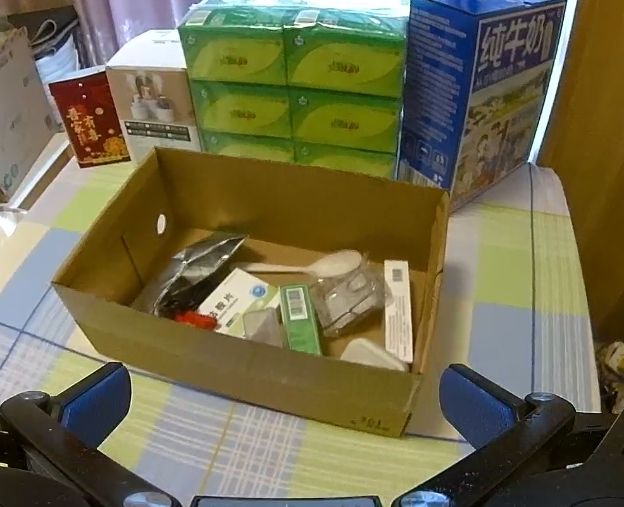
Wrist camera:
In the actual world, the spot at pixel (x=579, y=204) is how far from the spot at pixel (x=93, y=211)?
Looks like 778 millimeters.
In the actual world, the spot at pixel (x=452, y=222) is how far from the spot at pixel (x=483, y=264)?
Looks like 77 millimeters.
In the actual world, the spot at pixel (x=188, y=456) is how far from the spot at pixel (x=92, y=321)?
Looks like 157 millimeters.
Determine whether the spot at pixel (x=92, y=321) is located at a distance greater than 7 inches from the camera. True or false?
True
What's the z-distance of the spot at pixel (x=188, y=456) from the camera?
Approximately 406 millimeters.
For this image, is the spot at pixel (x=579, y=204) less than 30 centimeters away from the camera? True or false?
False
